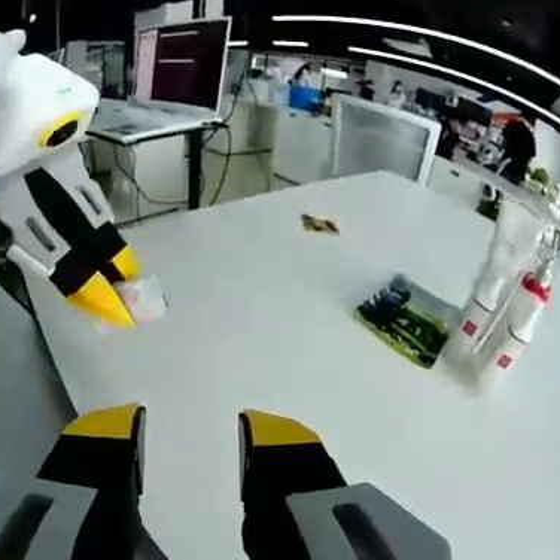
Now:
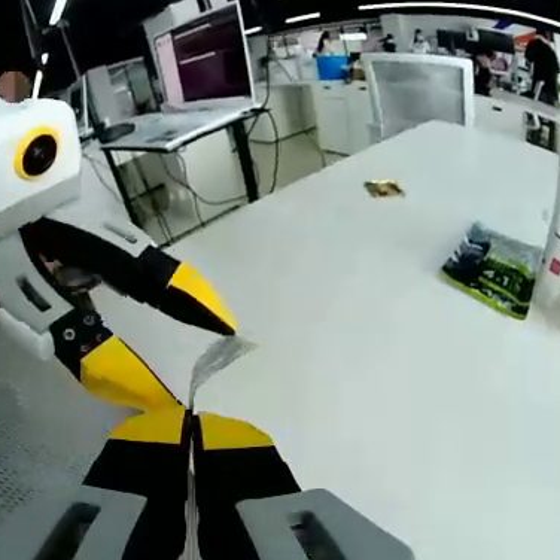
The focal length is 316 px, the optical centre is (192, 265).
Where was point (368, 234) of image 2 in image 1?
[294, 263]
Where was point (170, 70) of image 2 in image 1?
[146, 65]
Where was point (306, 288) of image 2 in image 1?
[224, 301]
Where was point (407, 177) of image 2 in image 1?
[344, 218]
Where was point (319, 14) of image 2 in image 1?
[307, 44]
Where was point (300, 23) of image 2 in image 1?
[286, 47]
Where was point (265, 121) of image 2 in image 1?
[223, 135]
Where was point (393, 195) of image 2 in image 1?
[327, 232]
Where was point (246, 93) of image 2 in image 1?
[211, 105]
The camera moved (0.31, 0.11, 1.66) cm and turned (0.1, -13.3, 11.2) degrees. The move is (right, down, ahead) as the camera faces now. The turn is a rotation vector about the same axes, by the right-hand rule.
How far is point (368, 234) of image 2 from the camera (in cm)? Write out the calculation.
Same point in image 1: (294, 263)
Lens distortion: too large to triangulate
Estimated depth ~ 35.1 cm
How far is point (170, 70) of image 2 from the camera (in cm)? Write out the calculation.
Same point in image 1: (146, 65)
Lens distortion: too large to triangulate
Estimated depth ~ 72.4 cm
